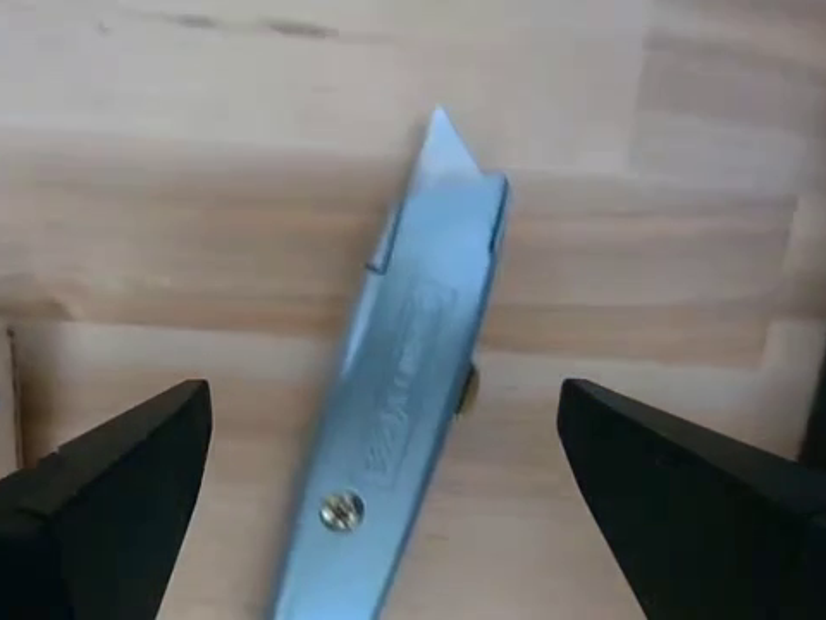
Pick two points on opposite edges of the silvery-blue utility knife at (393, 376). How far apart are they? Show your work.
Physical size ≈ 2.9 cm
Endpoints: (340, 359), (461, 398)
Size in the image = √((461 − 340)² + (398 − 359)²) = 127 px
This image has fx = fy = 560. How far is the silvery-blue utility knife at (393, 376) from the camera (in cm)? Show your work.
Depth = focal length × physical size / size in the image = 560 × 2.9 / 127 = 12.8 cm
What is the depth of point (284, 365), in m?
0.132
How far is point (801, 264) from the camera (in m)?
0.130
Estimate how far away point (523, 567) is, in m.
0.141
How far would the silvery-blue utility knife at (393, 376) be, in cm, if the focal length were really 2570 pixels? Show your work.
Depth = focal length × physical size / size in the image = 2570 × 2.9 / 127 = 58.7 cm
